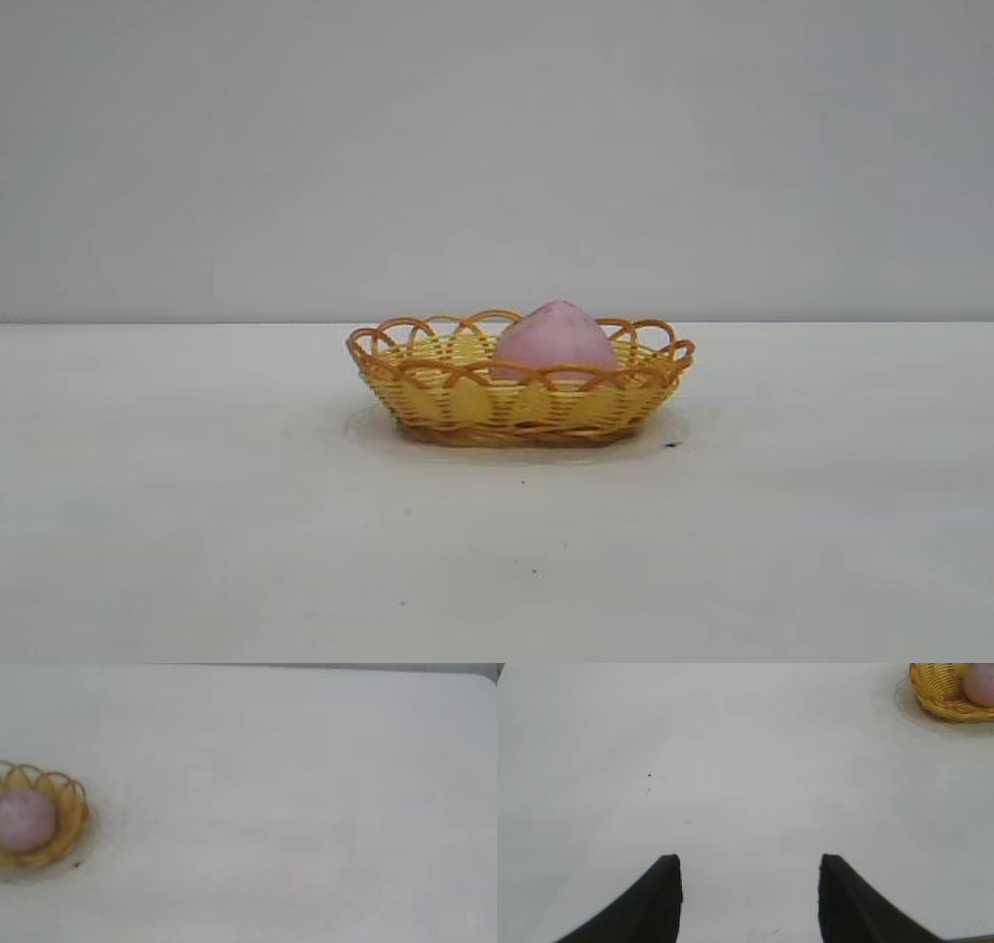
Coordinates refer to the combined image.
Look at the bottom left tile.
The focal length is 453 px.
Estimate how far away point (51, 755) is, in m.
0.546
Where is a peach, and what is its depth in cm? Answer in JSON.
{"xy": [20, 820], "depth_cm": 43.6}
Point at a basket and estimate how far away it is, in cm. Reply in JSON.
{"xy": [71, 823], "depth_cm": 46.6}
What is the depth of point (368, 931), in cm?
42.7
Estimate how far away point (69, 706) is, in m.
0.593
